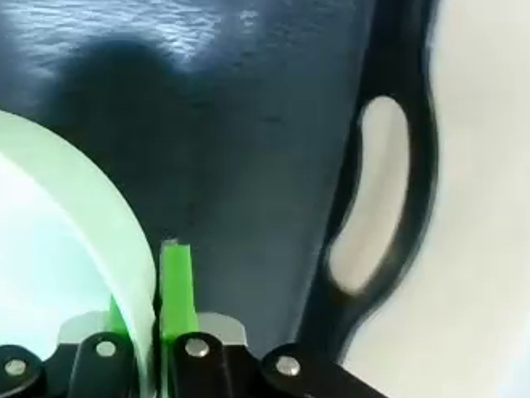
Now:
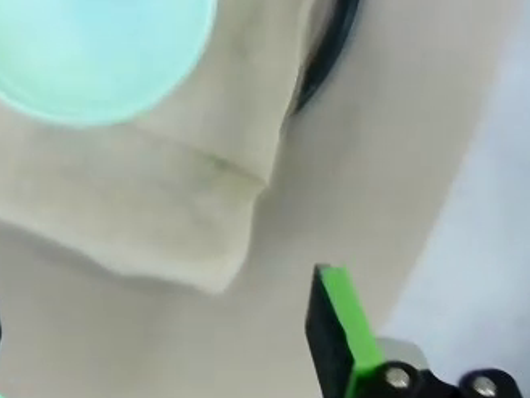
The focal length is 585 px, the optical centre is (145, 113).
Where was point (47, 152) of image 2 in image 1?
hidden
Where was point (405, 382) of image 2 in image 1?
on the gripper
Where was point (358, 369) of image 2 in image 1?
on the gripper
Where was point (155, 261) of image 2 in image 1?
out of view
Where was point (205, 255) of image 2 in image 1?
out of view
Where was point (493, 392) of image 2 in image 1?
on the gripper
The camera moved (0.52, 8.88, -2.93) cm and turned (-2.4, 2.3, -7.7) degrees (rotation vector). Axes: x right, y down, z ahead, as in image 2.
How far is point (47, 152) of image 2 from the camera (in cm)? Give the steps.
Match in image 1: hidden, so can't triangulate
Estimated depth ≈ 29.9 cm
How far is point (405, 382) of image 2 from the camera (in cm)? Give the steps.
Match in image 1: it moves with the camera, so can't triangulate
Estimated depth ≈ 9.3 cm
